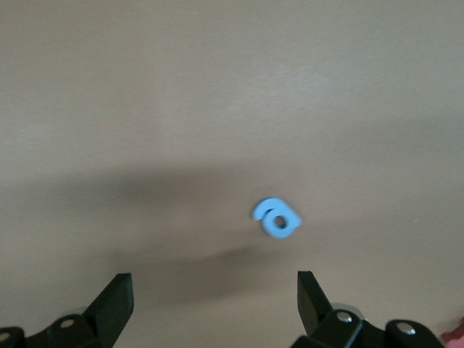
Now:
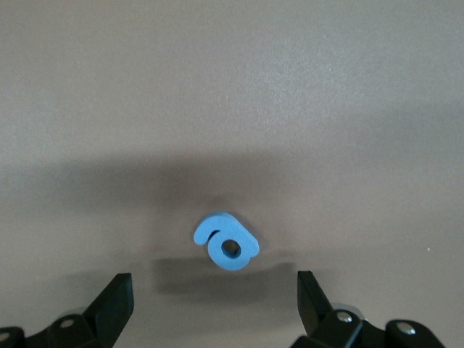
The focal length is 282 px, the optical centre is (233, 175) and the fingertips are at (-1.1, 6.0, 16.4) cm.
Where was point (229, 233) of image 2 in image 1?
[279, 211]
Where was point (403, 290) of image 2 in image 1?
[399, 250]
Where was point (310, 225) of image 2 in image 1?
[335, 204]
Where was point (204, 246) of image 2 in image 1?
[260, 221]
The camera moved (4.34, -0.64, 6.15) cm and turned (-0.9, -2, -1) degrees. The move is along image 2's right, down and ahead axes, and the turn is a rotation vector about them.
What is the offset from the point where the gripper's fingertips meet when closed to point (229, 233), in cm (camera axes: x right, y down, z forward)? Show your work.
In image 1: (279, 211)
Lens distortion: small
With the camera's turn undone = (279, 211) rotated by (0.9, 2, 1) degrees = (288, 208)
Shift in x = 288 - 229 = 59 px
Pixels from centre = 288 - 233 = 55 px
Depth = (focal length * move right - pixels from centre * move ahead) / shift = (282 * 4.34 - 55 * 6.15) / 59 = (1223.88 - 338.25) / 59 = 885.63 / 59 = 15.0 cm
Right of the camera = (x - centre x) * depth / focal length = (229 - 233) * 15.0 / 282 = -0.2 cm
Down from the camera = (y - centre y) * depth / focal length = (233 - 175) * 15.0 / 282 = 3.1 cm
From the fingertips = (right, down, depth) - fingertips = (-0.2, 3.1, 15.0) - (-1.1, 6.0, 16.4) = (0.9, -2.9, -1.4) cm
Between the fingers? no
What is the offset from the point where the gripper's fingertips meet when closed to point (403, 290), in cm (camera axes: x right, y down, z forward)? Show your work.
In image 1: (399, 250)
Lens distortion: small
With the camera's turn undone = (399, 250) rotated by (0.9, 2, 1) degrees = (410, 250)
Shift in y = 250 - 290 = -40 px
Pixels from centre = 250 - 175 = 75 px
Depth = (focal length * move down - pixels from centre * move ahead) / shift = (282 * (-0.64) - 75 * 6.15) / (-40) = (-180.48 - 461.25) / (-40) = -641.73 / (-40) = 16.0 cm
Right of the camera ~ 9.8 cm
Down from the camera ~ 6.6 cm
From the fingertips = (right, down, depth) - fingertips = (9.8, 6.6, 16.0) - (-1.1, 6.0, 16.4) = (10.9, 0.6, -0.4) cm
Between the fingers? no
